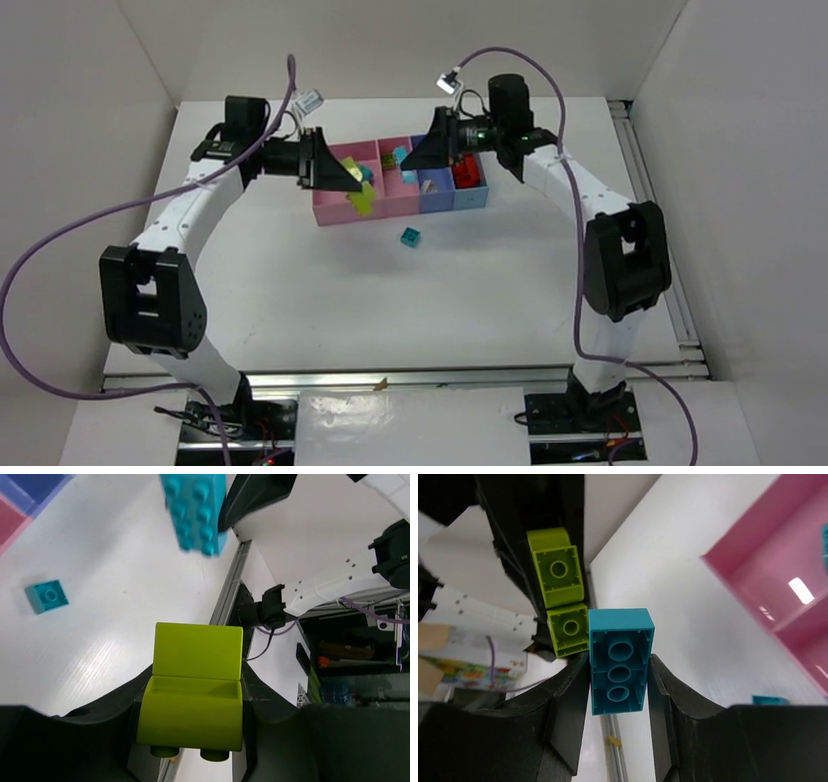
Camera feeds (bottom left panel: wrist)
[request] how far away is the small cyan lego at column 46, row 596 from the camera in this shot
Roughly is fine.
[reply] The small cyan lego at column 46, row 596 sits about 12 in away.
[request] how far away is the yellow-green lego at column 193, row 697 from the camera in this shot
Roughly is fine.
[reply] The yellow-green lego at column 193, row 697 sits about 3 in away.
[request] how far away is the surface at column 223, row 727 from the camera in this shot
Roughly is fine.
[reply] The surface at column 223, row 727 sits about 3 in away.
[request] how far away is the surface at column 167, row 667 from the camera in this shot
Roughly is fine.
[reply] The surface at column 167, row 667 sits about 4 in away.
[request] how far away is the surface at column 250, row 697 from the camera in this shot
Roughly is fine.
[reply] The surface at column 250, row 697 sits about 4 in away.
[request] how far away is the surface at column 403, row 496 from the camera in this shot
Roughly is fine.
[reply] The surface at column 403, row 496 sits about 12 in away.
